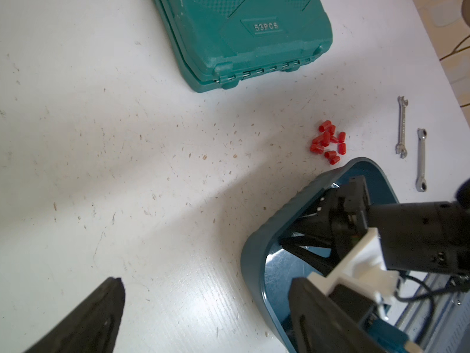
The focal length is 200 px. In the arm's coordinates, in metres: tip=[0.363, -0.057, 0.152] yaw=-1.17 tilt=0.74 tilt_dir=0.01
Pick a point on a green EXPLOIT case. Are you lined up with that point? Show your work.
Green EXPLOIT case: at (234, 39)
Where the gripper would land, going straight down: (167, 248)
Gap right in the picture: about 0.061 m
Gap up in the picture: about 0.219 m
Picture right, in the arm's axes = (cos(yaw), sin(yaw)) = (cos(-1.17), sin(-1.17)) = (0.390, -0.921)
Picture up, in the arm's axes = (-sin(yaw), cos(yaw)) = (0.921, 0.390)
Move = gap right * picture right + gap up * picture up = 0.061 * (0.390, -0.921) + 0.219 * (0.921, 0.390) = (0.225, 0.029) m
Goal = tip + move = (0.363, -0.057) + (0.225, 0.029) = (0.588, -0.028) m
Distance to move = sqrt(0.225^2 + 0.029^2) = 0.227 m
Lined up (within 0.02 m)? 0.227 >= 0.02, so no
